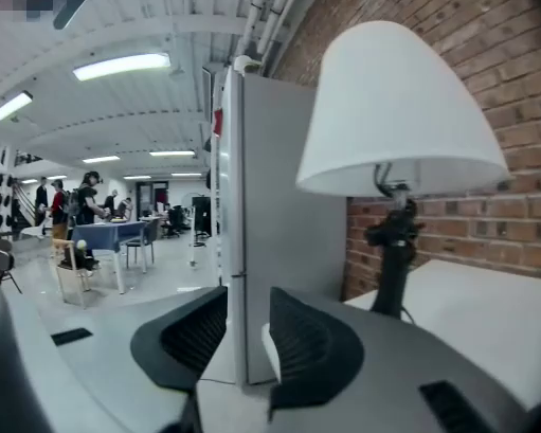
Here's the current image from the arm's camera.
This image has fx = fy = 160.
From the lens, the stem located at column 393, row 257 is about 0.16 meters away.
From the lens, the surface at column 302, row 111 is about 0.63 meters away.
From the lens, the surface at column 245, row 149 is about 0.54 meters away.
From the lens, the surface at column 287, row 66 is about 1.21 meters away.
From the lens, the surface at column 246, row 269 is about 0.56 meters away.
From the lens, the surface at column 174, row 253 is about 3.02 meters away.
